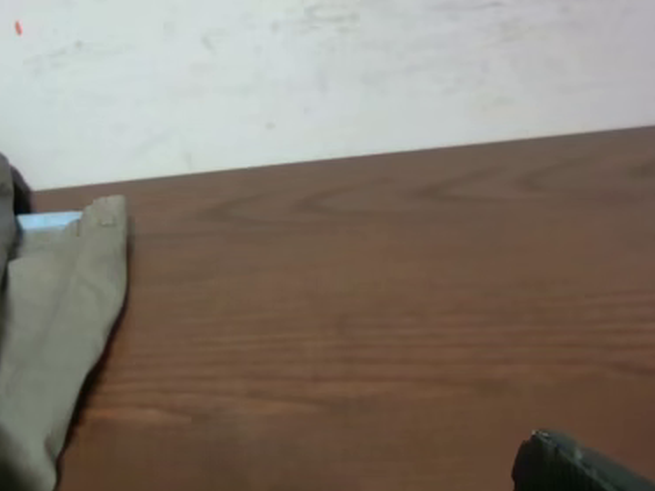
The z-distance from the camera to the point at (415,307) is 0.398 metres.
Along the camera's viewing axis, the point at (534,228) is 0.483 metres out.
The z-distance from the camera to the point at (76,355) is 0.328 metres.
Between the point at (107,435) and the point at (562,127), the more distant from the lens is the point at (562,127).
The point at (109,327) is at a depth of 0.368 metres.
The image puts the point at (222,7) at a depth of 0.531 metres.
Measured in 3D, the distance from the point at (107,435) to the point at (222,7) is 0.402 metres.
